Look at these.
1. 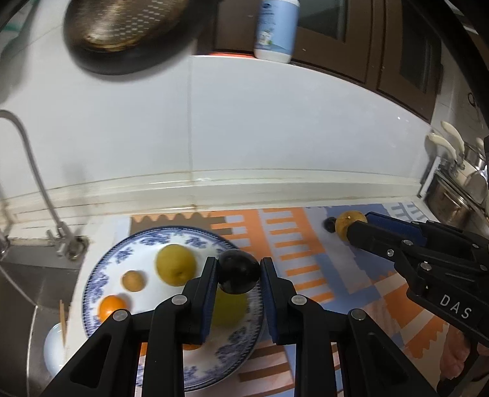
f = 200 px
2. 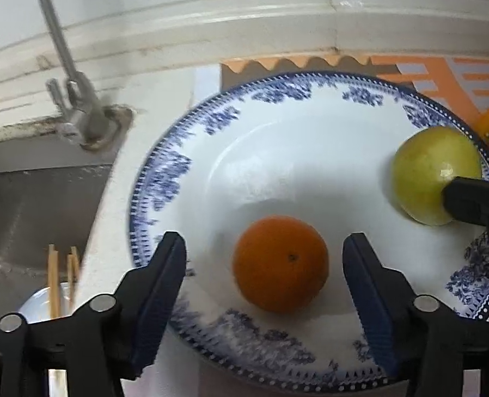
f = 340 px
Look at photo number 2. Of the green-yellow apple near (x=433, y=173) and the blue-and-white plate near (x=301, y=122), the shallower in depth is the green-yellow apple.
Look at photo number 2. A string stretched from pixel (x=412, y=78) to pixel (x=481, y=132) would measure 93 millimeters.
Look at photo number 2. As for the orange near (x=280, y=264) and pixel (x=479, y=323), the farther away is the orange near (x=280, y=264).
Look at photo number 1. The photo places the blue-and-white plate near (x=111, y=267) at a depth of 205 millimeters.
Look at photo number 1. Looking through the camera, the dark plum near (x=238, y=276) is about 108 millimeters away.
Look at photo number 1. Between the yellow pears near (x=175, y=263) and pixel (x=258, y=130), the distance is 227 millimeters.
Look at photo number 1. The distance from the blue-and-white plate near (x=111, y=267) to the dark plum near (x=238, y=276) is 200 millimeters.
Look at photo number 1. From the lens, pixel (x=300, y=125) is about 309 millimeters away.
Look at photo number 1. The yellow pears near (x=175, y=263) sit 194 millimeters from the camera.
